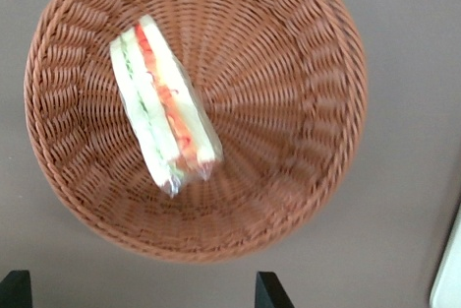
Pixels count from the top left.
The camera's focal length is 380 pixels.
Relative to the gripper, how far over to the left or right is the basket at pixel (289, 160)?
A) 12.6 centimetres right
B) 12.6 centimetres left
A

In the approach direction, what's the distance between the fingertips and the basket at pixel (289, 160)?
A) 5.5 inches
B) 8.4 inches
B

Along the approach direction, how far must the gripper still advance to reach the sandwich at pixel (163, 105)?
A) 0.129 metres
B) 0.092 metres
A

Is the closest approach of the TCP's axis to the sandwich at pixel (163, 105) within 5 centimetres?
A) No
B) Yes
A

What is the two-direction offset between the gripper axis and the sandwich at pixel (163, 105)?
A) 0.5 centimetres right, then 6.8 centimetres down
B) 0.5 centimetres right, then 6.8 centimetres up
B

